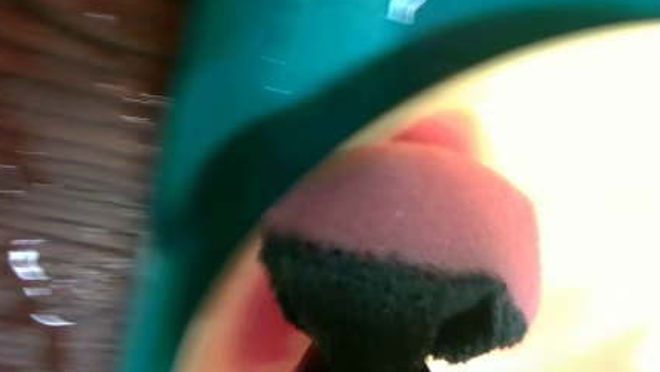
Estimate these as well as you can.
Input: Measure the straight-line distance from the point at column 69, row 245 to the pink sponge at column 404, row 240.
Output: roughly 7.4cm
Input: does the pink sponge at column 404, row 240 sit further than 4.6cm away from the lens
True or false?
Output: true
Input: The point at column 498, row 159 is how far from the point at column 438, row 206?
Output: roughly 3.5cm
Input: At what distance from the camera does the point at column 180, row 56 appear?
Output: roughly 9.3cm
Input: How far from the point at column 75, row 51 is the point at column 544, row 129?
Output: roughly 9.3cm
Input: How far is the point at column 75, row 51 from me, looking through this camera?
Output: roughly 9.0cm
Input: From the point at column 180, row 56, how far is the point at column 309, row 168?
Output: roughly 3.3cm
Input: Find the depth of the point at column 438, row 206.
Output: roughly 8.0cm
